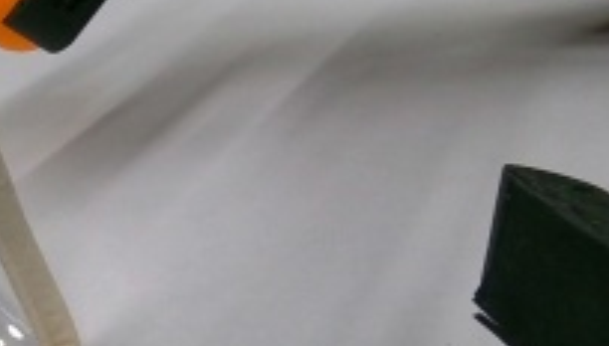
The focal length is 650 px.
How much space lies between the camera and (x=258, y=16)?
388mm

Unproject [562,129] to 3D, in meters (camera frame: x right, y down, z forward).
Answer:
(0.099, -0.017, 0.275)

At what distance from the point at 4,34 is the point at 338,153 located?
134mm

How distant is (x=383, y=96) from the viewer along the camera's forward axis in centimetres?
30.0

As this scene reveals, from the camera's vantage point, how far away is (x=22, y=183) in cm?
24.5

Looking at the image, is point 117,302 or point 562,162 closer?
point 117,302

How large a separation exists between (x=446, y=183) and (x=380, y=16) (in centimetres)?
16.4

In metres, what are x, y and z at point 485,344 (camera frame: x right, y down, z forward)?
(0.048, 0.046, 0.183)

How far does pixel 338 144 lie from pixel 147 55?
13.5 cm

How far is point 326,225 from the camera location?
0.225 metres

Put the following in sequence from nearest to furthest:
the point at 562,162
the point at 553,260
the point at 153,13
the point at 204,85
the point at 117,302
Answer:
the point at 553,260
the point at 117,302
the point at 562,162
the point at 204,85
the point at 153,13

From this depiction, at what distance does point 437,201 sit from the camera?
0.236m

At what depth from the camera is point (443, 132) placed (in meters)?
0.273

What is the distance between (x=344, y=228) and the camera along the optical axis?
0.223 metres

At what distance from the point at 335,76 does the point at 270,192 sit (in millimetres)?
98

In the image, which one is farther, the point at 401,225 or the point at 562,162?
the point at 562,162

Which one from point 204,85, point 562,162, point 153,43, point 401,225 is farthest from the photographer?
point 153,43

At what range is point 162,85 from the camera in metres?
0.314

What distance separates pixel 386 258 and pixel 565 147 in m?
0.096

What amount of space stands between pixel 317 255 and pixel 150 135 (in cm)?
10.4

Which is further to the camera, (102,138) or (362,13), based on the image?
(362,13)

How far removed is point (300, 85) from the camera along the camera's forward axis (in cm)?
31.1

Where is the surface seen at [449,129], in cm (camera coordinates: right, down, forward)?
(5.7, -1.7, 27.6)
